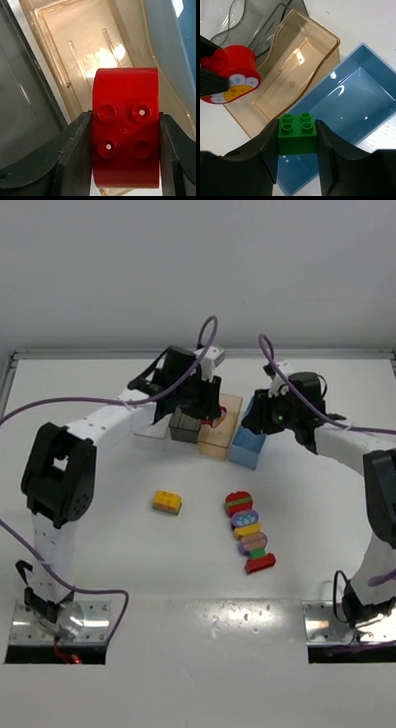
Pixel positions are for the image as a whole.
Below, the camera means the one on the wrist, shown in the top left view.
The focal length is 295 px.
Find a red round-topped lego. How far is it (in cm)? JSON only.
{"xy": [126, 136], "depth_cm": 13.5}
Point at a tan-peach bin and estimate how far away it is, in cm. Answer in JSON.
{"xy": [81, 41], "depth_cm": 25.8}
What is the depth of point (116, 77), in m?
0.139
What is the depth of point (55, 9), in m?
0.252
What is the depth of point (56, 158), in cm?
8.8
